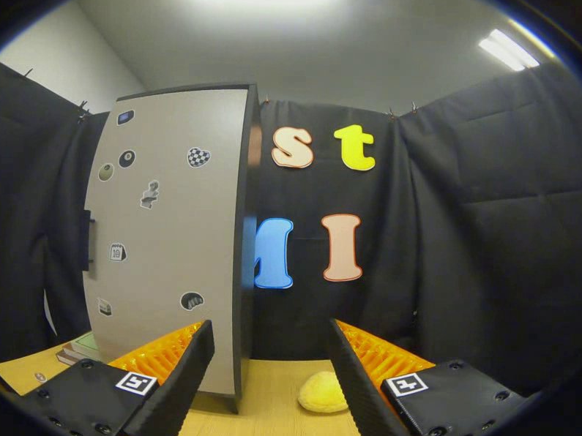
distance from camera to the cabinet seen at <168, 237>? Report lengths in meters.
0.392 m from the camera.
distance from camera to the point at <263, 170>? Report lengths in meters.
1.023 m from the camera.
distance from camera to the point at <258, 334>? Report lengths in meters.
0.919 m from the camera.
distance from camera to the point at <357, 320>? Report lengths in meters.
0.941 m from the camera.
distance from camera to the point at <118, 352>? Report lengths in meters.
0.338 m from the camera.
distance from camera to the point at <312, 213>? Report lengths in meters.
1.010 m from the camera.
